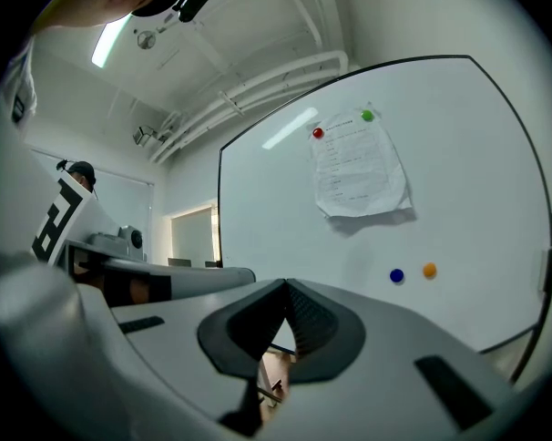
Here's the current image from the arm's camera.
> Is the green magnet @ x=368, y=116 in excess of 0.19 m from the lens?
yes
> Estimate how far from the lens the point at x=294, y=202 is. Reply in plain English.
Relative to the camera, the point at x=294, y=202 sits at a depth of 38 cm.
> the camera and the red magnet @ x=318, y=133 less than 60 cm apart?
yes
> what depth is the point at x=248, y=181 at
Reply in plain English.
Along the camera's viewing axis, the point at x=248, y=181 is 51 cm out.
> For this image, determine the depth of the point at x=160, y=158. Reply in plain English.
The point at x=160, y=158 appears at a camera distance of 203 cm.
